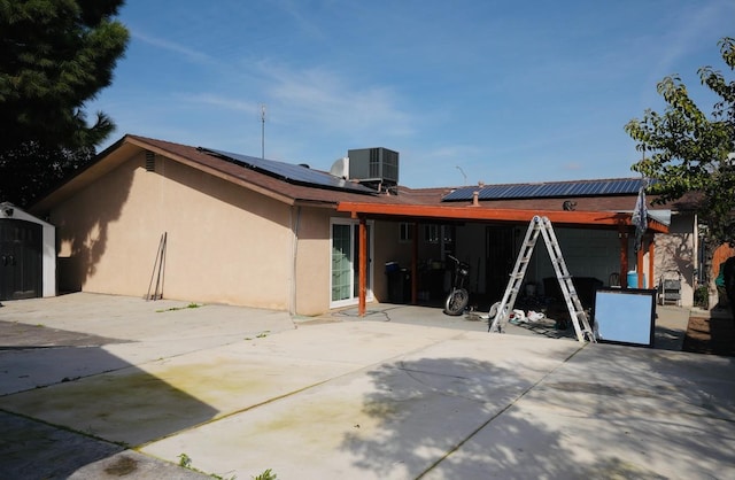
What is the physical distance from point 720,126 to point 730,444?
19.4 ft

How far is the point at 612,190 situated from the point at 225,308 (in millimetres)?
11861

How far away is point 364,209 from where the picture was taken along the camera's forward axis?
429 inches

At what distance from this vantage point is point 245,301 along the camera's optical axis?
12.0 m

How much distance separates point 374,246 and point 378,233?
0.39 m

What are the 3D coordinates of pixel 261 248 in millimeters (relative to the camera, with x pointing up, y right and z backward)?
(-192, -2368, -11750)

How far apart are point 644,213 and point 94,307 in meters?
11.6

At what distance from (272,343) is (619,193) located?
1201cm

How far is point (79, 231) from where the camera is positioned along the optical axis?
1546 centimetres

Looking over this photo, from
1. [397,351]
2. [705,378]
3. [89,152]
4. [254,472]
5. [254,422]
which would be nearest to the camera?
[254,472]

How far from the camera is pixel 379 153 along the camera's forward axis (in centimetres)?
1691

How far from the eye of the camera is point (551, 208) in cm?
1563

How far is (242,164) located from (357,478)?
11.1 meters

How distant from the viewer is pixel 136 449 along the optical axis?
4062 mm

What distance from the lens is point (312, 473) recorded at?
146 inches

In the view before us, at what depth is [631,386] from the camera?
6023 mm

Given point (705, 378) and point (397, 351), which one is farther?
point (397, 351)

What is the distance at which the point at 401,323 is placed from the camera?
10.5m

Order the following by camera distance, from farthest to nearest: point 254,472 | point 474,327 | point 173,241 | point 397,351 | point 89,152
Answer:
point 89,152 > point 173,241 > point 474,327 > point 397,351 > point 254,472

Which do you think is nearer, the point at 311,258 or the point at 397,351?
the point at 397,351

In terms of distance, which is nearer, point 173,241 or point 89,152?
point 173,241

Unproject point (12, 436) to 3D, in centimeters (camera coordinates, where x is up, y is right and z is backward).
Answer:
(-159, -287, -426)

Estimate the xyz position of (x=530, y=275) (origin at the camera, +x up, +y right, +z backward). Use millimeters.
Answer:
(-1062, 4925, -15977)
